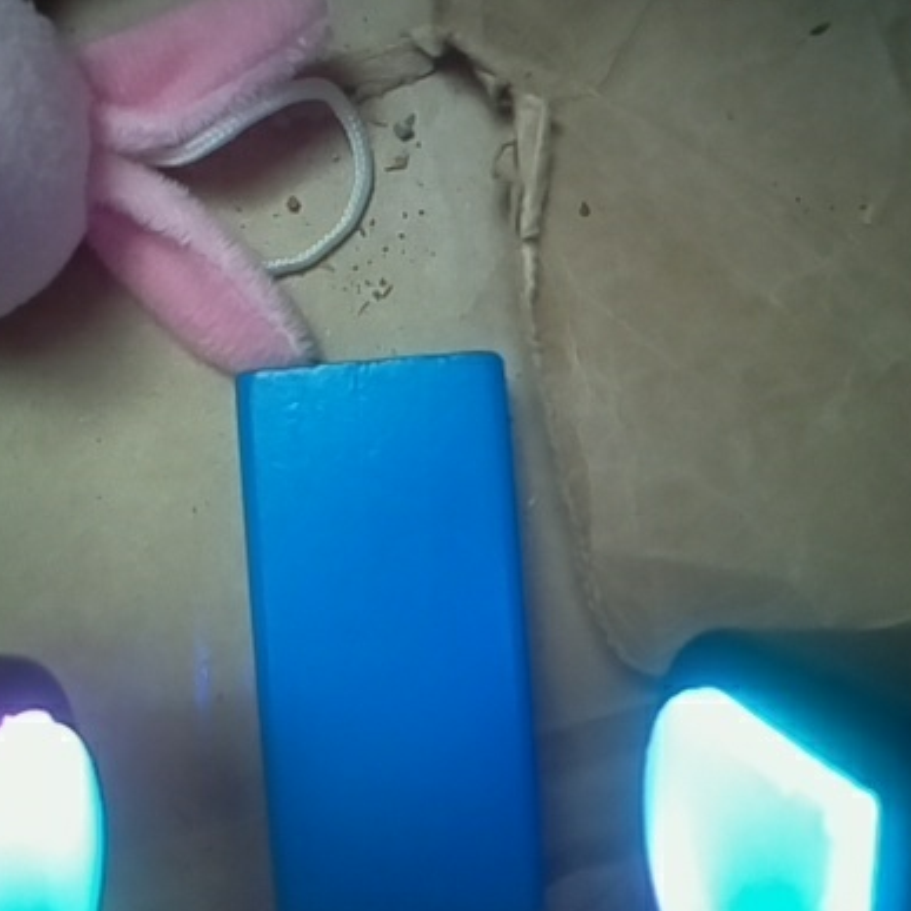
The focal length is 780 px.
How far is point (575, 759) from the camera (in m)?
0.092
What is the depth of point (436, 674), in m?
0.083
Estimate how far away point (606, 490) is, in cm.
9.4
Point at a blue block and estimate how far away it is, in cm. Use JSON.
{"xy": [373, 462], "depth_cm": 8.4}
